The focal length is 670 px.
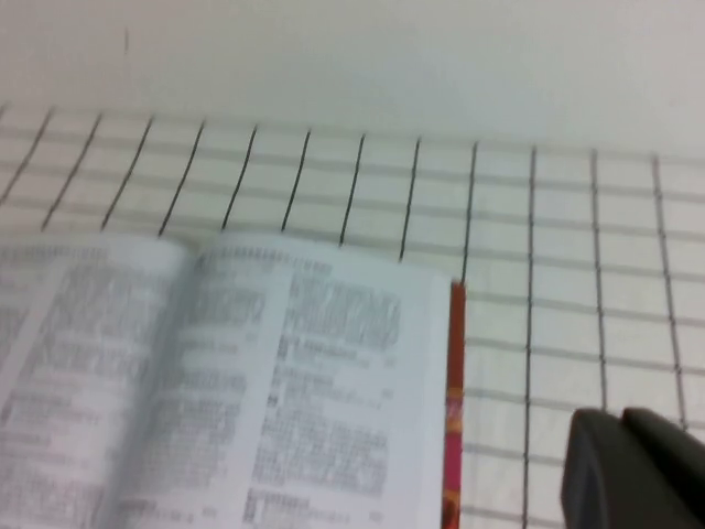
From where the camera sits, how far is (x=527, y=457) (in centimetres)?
42.9

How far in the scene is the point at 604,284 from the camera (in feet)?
1.67

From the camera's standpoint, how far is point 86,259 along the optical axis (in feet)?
1.78

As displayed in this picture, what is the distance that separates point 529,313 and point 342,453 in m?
0.18

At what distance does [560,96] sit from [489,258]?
131 mm

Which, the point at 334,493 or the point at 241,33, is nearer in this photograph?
the point at 334,493

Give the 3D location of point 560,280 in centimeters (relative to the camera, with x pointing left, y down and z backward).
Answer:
(-16.0, 0.1, -51.1)

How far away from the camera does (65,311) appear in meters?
0.52

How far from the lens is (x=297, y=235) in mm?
552

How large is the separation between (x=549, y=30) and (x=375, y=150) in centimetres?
18.6

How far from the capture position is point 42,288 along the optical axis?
1.733 ft

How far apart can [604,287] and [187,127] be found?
1.260 ft

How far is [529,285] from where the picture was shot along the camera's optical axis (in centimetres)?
51.0

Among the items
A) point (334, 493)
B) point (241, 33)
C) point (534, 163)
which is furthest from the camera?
point (534, 163)

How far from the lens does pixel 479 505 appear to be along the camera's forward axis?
1.352ft

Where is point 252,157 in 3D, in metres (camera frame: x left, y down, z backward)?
(0.088, -0.110, -0.606)

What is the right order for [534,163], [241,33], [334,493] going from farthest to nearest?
[534,163]
[241,33]
[334,493]

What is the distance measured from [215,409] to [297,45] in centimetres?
26.9

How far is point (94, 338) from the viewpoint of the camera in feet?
1.64

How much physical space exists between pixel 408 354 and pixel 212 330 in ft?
0.47

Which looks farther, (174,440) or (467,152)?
(467,152)

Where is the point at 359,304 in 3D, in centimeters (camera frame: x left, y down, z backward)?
(-0.7, 1.9, -49.3)
